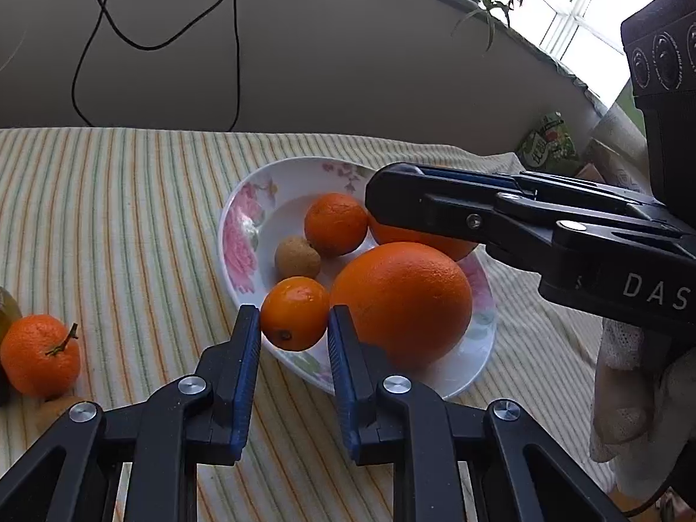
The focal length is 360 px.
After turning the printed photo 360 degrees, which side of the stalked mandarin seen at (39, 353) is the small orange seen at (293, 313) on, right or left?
Right.

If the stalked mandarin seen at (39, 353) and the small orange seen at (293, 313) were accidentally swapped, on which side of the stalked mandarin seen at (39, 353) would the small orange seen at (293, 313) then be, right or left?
Left.

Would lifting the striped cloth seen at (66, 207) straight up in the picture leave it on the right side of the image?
No.

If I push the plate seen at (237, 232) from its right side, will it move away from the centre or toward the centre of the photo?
Away from the centre.

